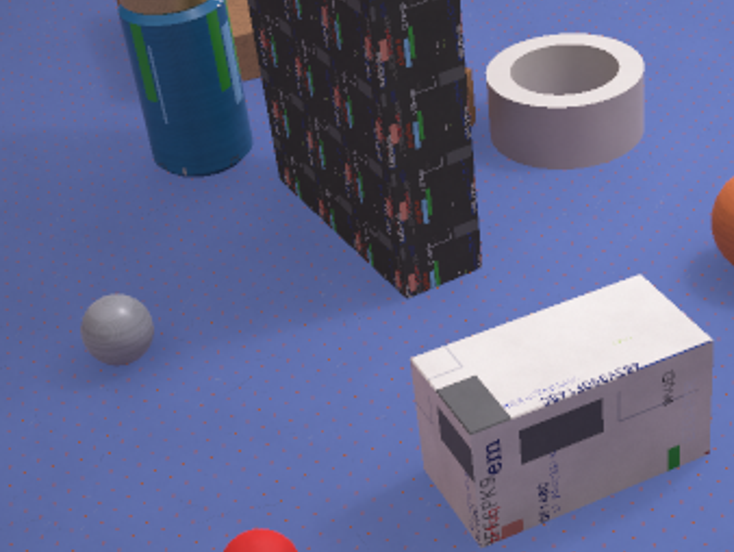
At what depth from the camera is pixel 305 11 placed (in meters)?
0.847

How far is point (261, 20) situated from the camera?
919 mm

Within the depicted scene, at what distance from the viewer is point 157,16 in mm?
952

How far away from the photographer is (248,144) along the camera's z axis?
103.0 centimetres

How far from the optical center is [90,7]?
1.292 metres

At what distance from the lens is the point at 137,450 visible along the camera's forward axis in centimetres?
78.5

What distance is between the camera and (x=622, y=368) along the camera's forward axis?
67.5 cm

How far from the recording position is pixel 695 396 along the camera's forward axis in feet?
2.296
